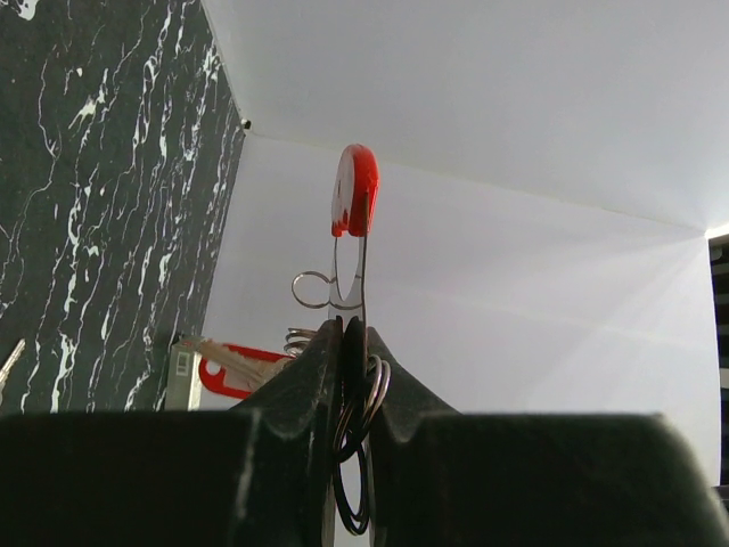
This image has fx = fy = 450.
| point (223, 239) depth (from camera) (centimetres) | 78.4 |
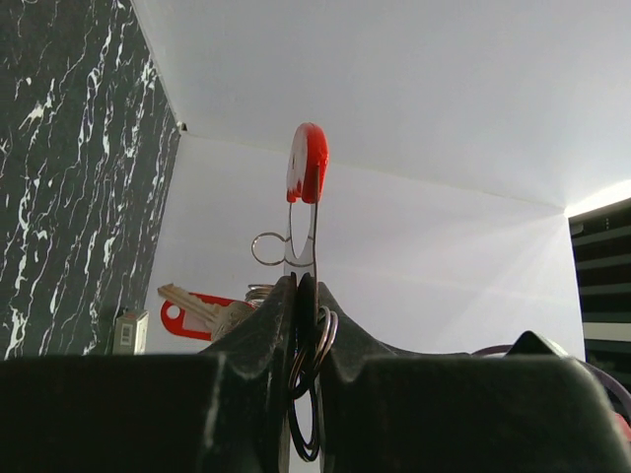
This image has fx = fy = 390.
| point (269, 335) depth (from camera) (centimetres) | 8.9 |
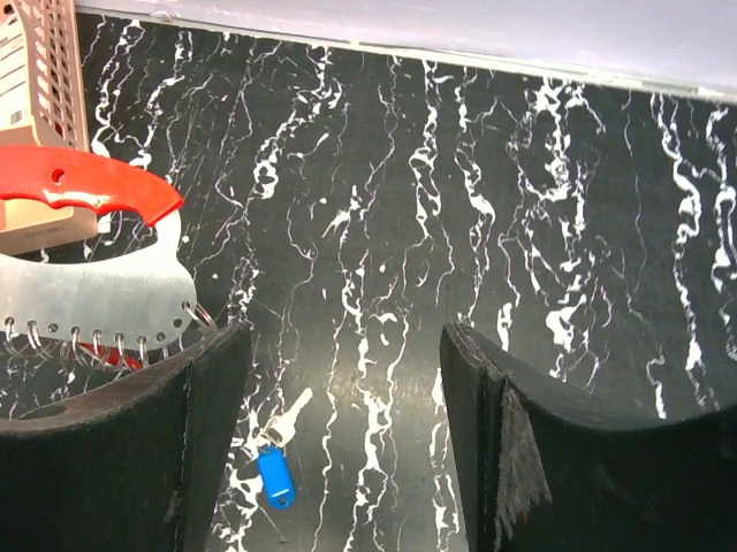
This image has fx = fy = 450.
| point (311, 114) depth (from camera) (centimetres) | 47.9 |
